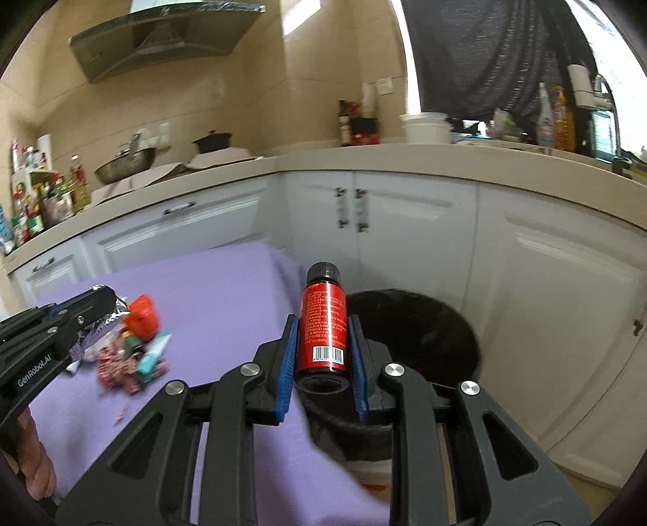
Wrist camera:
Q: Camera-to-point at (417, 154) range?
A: 436 mm
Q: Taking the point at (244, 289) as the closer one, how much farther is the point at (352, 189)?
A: 315 mm
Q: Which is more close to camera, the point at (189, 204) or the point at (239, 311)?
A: the point at (239, 311)
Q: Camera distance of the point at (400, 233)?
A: 576 mm
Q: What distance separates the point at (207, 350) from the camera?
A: 225 mm
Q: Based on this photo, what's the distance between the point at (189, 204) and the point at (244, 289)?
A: 565 mm
